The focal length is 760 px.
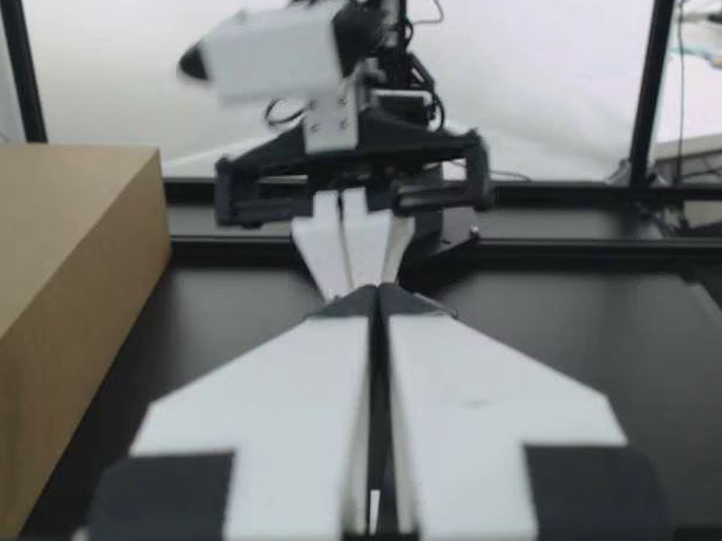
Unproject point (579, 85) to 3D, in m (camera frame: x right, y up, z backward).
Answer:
(0.268, 0.227, -0.914)

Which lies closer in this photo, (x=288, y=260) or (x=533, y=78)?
(x=288, y=260)

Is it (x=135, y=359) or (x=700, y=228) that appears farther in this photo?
(x=700, y=228)

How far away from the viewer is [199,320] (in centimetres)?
68.3

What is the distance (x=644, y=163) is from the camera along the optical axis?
904 mm

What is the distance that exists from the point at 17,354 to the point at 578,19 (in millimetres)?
711

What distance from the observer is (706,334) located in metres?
0.65

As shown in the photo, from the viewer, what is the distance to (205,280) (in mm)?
748

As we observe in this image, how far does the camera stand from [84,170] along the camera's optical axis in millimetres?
669

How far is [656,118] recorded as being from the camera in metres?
0.88

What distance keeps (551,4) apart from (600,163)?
0.21m

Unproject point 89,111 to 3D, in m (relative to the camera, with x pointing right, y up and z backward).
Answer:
(-0.329, 0.193, -0.923)

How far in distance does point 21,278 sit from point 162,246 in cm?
25.8

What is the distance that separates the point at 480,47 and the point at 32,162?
1.759 feet

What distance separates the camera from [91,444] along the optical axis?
541 mm

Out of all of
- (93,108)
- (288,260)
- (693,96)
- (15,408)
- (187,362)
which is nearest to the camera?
(15,408)

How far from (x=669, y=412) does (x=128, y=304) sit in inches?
17.78

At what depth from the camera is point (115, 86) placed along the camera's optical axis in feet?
3.01

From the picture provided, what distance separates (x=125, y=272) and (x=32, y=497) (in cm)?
22.0

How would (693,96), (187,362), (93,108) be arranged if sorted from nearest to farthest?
(187,362) → (93,108) → (693,96)

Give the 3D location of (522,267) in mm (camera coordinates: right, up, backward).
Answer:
(165, 3, -764)

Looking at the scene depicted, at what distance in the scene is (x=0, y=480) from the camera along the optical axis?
0.45 meters
